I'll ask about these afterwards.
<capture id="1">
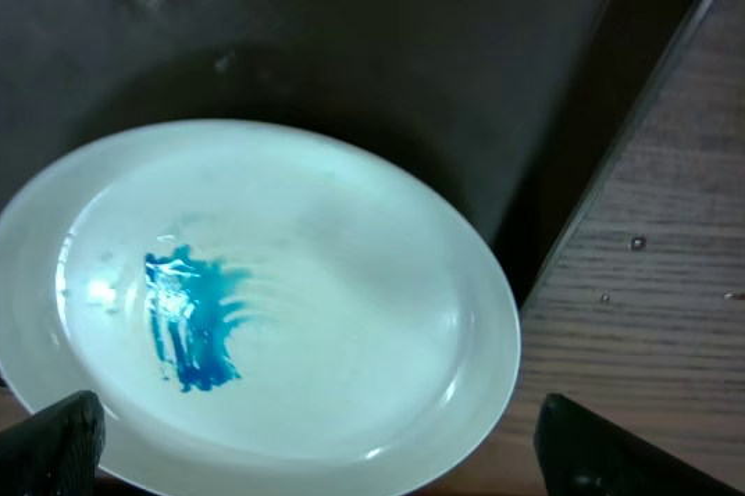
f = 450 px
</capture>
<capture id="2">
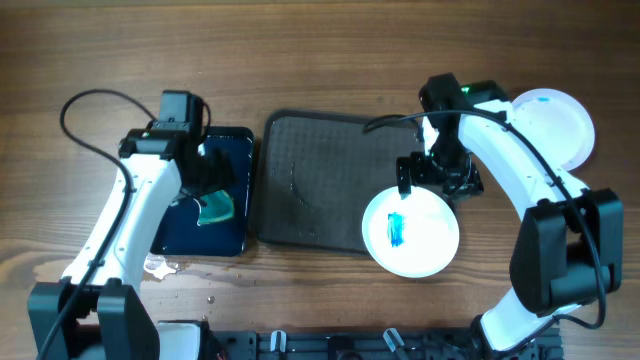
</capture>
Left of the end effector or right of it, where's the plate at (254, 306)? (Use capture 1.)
Left
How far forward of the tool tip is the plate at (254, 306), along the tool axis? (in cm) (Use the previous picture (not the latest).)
Approx. 6.8 cm
